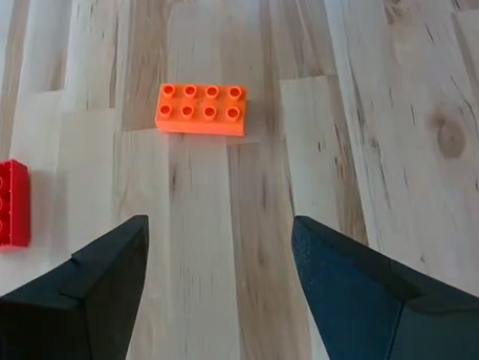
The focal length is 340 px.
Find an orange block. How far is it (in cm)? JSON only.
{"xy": [200, 108], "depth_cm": 24.3}
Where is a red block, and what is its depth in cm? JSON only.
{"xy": [0, 204], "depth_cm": 24.9}
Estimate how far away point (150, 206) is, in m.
0.25
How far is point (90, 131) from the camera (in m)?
0.27
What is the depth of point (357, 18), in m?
0.27
